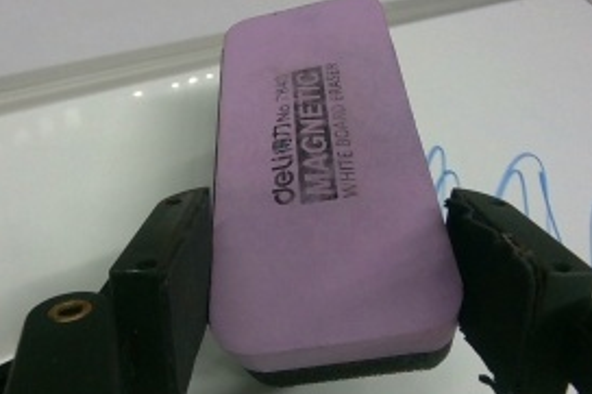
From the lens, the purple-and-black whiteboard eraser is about eight centimetres away.
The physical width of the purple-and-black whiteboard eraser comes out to four centimetres.
